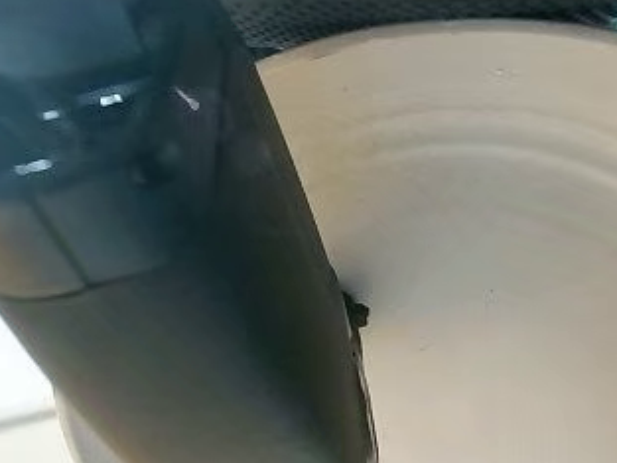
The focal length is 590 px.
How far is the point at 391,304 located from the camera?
106mm

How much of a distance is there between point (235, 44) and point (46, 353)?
0.03 m

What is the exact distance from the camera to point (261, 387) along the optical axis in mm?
61

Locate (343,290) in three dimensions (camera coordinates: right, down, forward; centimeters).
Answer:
(0.6, 1.1, 10.4)

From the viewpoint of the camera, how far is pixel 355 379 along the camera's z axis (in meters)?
0.08

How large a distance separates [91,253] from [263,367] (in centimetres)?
2.0

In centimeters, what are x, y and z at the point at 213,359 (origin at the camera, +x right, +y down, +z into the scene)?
(-0.9, 1.3, 5.8)

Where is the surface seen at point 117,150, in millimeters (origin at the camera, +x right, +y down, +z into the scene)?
(-14, -6, 47)

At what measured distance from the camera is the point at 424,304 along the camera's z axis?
10.6cm

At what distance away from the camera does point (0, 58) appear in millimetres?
50

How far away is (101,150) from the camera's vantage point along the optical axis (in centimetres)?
4.7

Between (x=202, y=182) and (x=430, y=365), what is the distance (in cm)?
7.5

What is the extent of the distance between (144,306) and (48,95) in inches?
0.72

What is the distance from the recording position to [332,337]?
0.07 meters

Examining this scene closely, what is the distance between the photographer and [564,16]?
2.71 inches

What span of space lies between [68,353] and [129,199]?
0.02 meters

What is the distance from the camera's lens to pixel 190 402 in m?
0.06

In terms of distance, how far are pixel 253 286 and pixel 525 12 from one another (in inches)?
1.72
